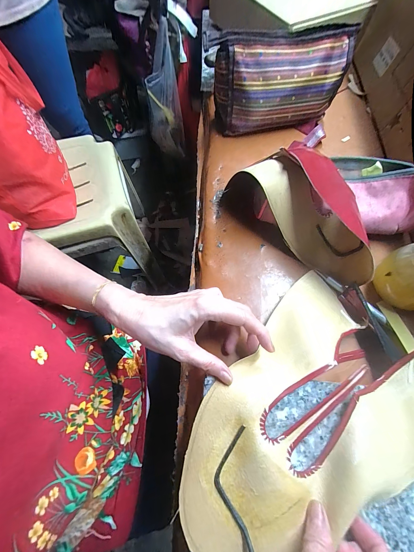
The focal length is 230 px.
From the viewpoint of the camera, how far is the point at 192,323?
22.1 centimetres

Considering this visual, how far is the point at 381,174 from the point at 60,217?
0.664m

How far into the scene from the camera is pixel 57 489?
0.199m

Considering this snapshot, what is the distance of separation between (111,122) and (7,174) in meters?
0.744

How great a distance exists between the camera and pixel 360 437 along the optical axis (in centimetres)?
21.1

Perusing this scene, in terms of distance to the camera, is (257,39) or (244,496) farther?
(257,39)

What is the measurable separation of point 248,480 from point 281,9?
89.9cm

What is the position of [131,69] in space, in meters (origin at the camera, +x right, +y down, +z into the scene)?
(-0.291, -0.792, 0.893)

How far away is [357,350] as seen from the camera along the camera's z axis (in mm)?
270

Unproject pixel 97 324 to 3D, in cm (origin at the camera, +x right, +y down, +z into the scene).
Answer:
(-15.4, 6.9, 32.9)

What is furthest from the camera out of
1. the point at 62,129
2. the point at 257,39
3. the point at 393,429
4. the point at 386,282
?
the point at 62,129

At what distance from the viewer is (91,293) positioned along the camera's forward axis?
0.785 ft

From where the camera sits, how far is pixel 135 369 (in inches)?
14.46

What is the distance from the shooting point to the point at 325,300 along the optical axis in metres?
0.281

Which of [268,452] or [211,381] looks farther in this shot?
[211,381]

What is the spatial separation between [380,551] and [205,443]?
0.466ft

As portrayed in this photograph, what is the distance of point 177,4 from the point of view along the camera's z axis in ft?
2.018

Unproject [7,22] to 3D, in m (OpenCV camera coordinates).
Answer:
(-0.444, -0.564, 0.520)

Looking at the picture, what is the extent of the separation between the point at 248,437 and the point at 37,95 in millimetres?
744

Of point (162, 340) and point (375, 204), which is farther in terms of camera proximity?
point (375, 204)

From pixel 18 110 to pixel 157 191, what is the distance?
0.748 m

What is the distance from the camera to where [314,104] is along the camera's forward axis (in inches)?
15.59

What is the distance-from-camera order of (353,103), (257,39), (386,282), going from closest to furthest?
(386,282), (257,39), (353,103)
